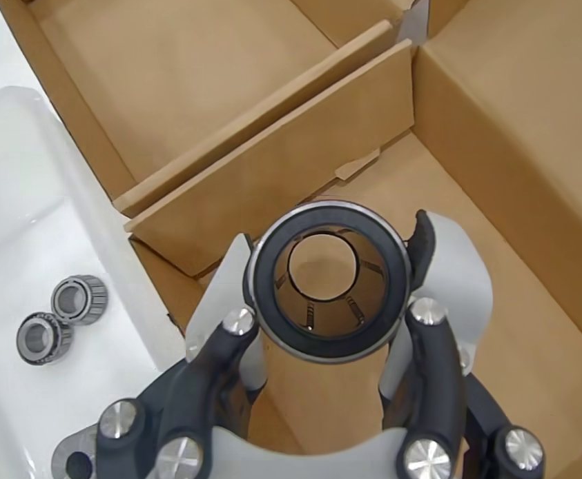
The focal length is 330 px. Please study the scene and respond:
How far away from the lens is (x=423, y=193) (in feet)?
0.766

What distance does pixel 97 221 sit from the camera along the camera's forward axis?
275 millimetres

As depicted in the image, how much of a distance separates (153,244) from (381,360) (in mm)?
165

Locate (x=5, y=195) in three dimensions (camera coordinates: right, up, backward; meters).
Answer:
(-0.246, 0.038, -0.289)

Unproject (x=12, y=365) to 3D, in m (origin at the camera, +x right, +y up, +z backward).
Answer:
(-0.218, -0.099, -0.263)

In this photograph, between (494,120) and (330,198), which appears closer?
(494,120)

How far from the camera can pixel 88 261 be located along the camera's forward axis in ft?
0.886

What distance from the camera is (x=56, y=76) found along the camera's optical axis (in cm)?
26.5

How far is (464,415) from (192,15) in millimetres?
355

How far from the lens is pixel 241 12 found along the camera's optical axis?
288 millimetres

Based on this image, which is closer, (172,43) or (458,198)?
(458,198)

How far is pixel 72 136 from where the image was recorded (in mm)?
203

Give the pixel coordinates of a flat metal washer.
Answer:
[75, 466]

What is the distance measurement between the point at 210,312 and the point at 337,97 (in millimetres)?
151

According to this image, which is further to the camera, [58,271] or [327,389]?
[58,271]

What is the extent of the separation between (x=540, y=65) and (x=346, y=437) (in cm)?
25.1

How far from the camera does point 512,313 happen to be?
0.209m

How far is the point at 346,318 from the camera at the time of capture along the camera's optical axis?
0.355 ft
